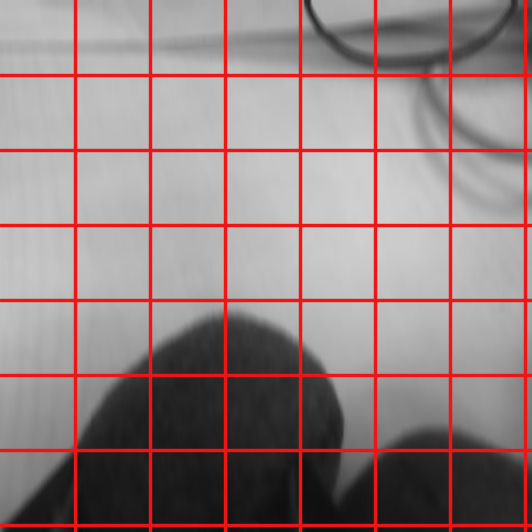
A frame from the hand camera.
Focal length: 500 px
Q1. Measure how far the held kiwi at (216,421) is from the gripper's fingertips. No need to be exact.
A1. About 0.01 meters.

